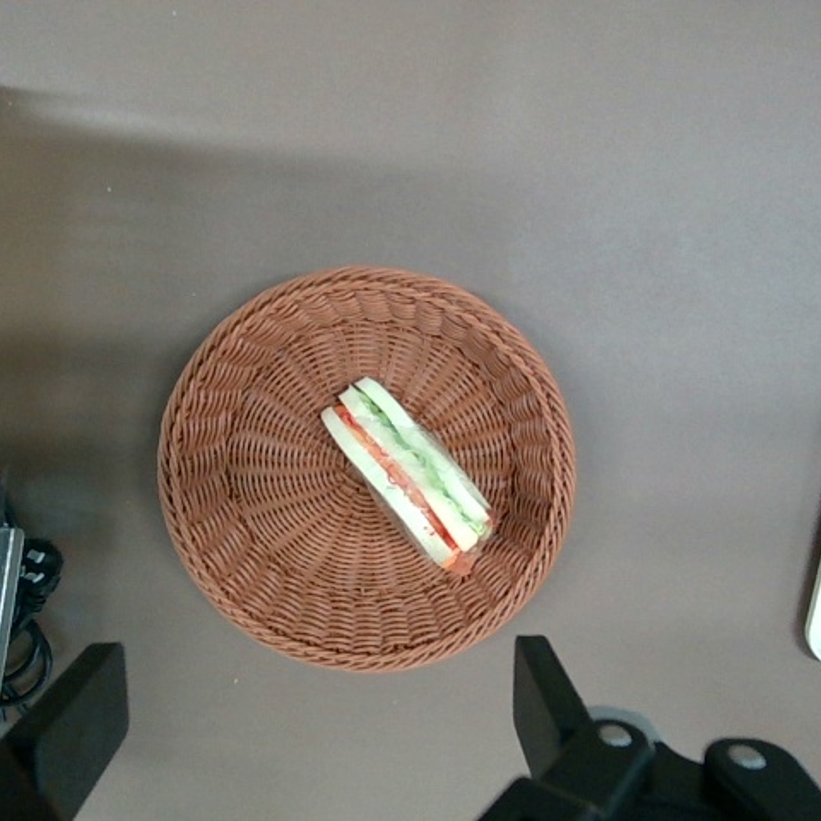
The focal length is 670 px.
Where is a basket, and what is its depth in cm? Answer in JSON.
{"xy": [260, 513], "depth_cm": 51.4}
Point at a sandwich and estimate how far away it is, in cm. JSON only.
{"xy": [407, 472], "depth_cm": 42.5}
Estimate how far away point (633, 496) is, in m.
0.532
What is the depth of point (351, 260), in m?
0.496
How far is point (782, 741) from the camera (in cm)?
57.2
